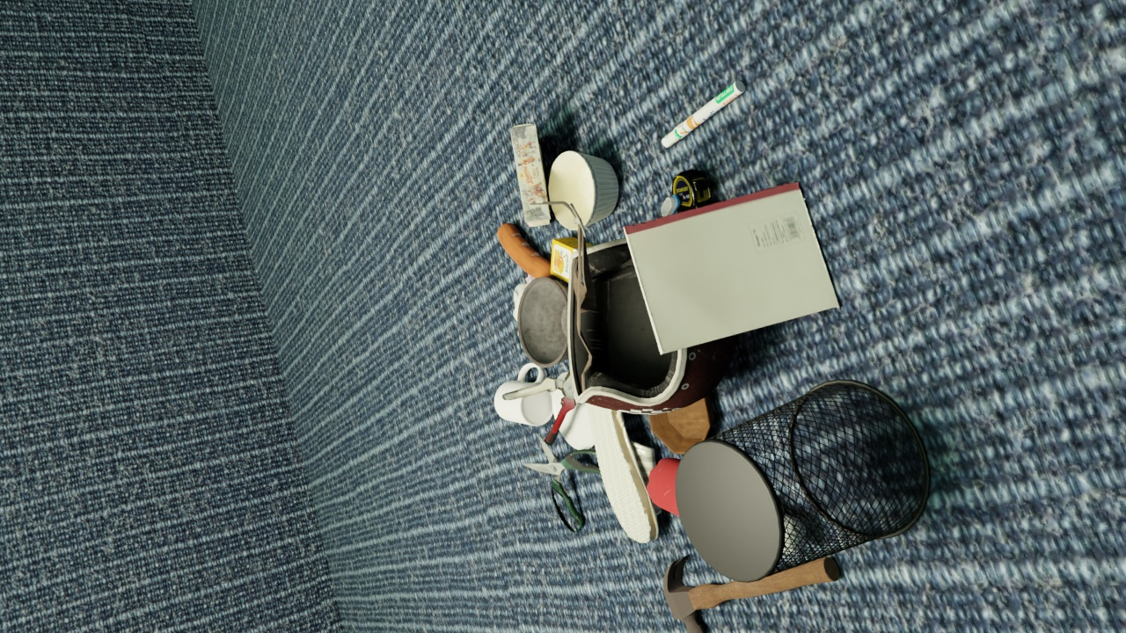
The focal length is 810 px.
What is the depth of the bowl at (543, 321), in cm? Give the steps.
Opposite edges: (543, 277), (543, 367)
Actual size across the view ≈ 14.6 cm
Apparent size = 367 - 277 = 90 px
Distance = focal length * actual size / apparent size = 810 * 14.6 / 90 = 131.4 cm
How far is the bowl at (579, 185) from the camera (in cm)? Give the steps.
Opposite edges: (573, 151), (573, 230)
Actual size across the view ≈ 11.8 cm
Apparent size = 230 - 151 = 79 px
Distance = focal length * actual size / apparent size = 810 * 11.8 / 79 = 121.0 cm
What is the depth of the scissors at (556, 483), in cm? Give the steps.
Opposite edges: (591, 448), (571, 531)
Actual size across the view ≈ 14.5 cm
Apparent size = sqrt((591 - 571)^2 + (531 - 448)^2) = 85 px
Distance = focal length * actual size / apparent size = 810 * 14.5 / 85 = 138.2 cm
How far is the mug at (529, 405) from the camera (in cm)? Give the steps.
Opposite edges: (530, 362), (530, 426)
Actual size across the view ≈ 11.3 cm
Apparent size = 426 - 362 = 64 px
Distance = focal length * actual size / apparent size = 810 * 11.3 / 64 = 143.0 cm
